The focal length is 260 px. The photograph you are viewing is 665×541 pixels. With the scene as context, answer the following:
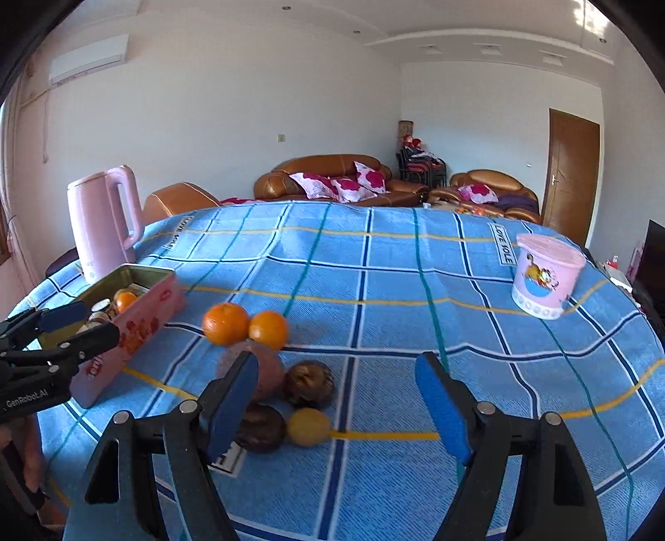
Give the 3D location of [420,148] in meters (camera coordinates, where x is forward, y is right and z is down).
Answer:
(3.569, 1.388, -2.252)

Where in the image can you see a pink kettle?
(104,220)

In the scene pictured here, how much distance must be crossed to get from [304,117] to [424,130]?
7.317 feet

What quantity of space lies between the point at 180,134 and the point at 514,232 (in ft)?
8.311

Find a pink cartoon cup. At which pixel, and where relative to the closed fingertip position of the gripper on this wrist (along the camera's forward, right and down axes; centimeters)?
(546,279), offset (9.1, 24.4, -4.5)

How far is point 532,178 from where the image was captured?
2.701 meters

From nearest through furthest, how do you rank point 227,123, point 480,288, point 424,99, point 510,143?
point 480,288 < point 227,123 < point 510,143 < point 424,99

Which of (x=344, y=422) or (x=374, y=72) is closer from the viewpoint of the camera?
(x=344, y=422)

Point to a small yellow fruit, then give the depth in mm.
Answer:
[308,426], 138 mm

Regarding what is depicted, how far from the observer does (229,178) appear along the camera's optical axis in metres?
2.252

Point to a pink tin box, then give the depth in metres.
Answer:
(137, 328), 0.209 metres

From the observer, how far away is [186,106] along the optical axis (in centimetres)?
161.0

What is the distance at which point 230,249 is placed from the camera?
40.7 cm

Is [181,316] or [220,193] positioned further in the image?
[220,193]

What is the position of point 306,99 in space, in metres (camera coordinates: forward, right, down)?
(2.465, -0.342, -2.248)

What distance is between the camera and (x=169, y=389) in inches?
6.74

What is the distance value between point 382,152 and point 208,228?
3.955 meters

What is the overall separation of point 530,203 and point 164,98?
4244 mm

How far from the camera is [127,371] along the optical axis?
0.182m

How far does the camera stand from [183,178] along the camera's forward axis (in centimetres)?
190.8

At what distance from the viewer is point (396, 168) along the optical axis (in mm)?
3917
